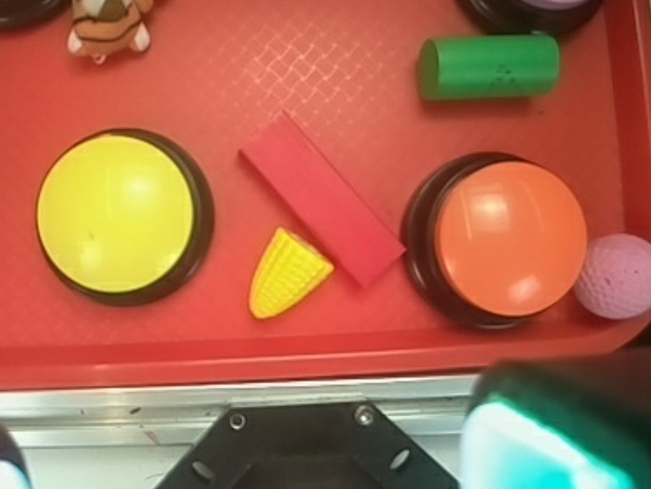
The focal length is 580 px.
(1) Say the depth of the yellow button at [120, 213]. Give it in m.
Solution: around 0.246 meters
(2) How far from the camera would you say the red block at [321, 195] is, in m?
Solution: around 0.282 meters
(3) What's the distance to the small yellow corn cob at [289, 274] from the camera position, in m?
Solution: around 0.268 meters
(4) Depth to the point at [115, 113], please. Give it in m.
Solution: around 0.281 meters
